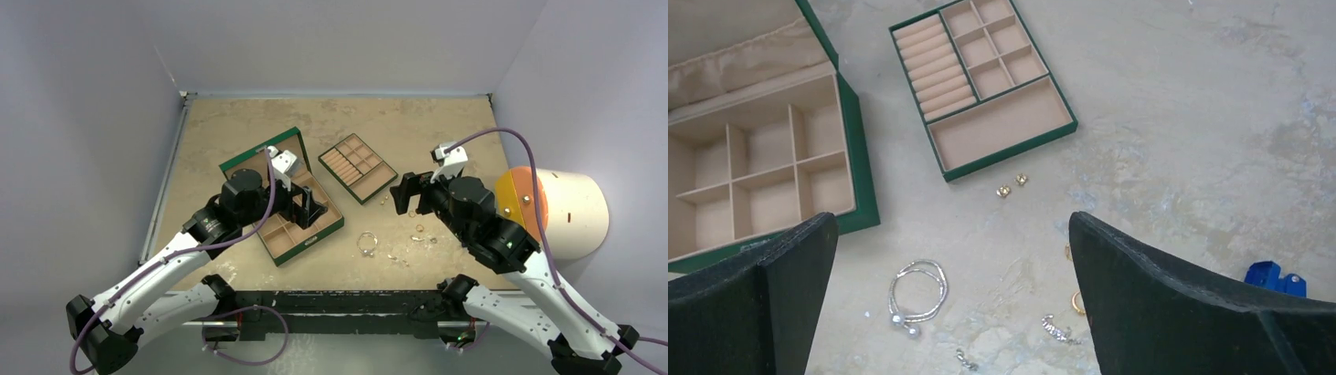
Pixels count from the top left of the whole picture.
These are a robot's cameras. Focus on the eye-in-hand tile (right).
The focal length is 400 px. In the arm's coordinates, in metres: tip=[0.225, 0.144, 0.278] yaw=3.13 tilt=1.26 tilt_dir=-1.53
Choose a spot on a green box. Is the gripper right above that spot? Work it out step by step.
Green box: pixel (858, 167)
Spot straight below the gripper: (997, 286)
Offset right in the picture ≈ -0.139 m
Offset up in the picture ≈ 0.121 m
Picture right, in the arm's axes = (cos(yaw), sin(yaw)) = (cos(3.13), sin(3.13)) = (-1.000, 0.012)
Picture up, in the arm's axes = (-sin(yaw), cos(yaw)) = (-0.012, -1.000)
Move = offset right × picture right + offset up × picture up = -0.139 × (-1.000, 0.012) + 0.121 × (-0.012, -1.000) = (0.138, -0.123) m
Goal = tip + move = (0.225, 0.144) + (0.138, -0.123) = (0.363, 0.021) m
Distance to move = √(0.138² + (-0.123)²) = 0.185 m
Lined up (within 0.02 m)? 0.185 ≥ 0.02, so no
